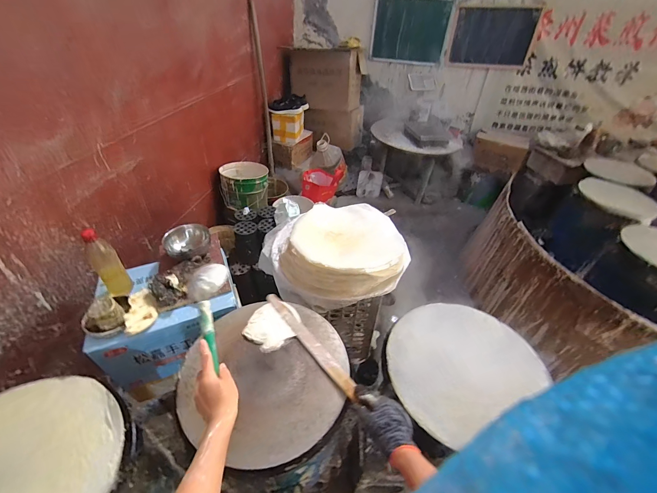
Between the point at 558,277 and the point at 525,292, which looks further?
the point at 525,292

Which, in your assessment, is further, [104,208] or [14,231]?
[104,208]

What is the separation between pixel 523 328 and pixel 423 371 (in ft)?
4.198

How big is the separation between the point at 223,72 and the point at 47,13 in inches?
40.76

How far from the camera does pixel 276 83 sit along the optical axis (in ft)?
8.323

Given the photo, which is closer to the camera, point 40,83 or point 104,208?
point 40,83

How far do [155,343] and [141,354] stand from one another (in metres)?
0.047

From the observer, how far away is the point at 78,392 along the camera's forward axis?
64.1 centimetres

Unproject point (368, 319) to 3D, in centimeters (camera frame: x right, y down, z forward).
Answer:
(14.9, 27.3, 112.9)

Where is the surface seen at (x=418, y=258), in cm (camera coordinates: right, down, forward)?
(73.1, 10.0, 244.1)

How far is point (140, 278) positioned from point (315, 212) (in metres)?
0.613

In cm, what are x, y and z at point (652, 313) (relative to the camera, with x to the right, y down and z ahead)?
(184.0, 38.4, 171.1)

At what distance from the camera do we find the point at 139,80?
120.5 cm

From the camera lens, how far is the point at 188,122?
5.116ft

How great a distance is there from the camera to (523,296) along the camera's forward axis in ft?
5.287

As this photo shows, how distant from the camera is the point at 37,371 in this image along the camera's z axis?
1.023 meters

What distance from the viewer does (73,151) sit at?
3.385 ft

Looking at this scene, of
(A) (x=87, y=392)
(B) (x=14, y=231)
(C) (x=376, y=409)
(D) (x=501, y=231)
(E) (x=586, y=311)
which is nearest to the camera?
(C) (x=376, y=409)

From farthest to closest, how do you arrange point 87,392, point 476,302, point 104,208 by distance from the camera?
point 476,302 → point 104,208 → point 87,392

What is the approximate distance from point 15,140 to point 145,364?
2.444 ft

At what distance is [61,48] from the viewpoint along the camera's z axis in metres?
0.942

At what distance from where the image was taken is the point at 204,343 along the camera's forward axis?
22.08 inches

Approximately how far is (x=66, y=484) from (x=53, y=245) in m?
0.807
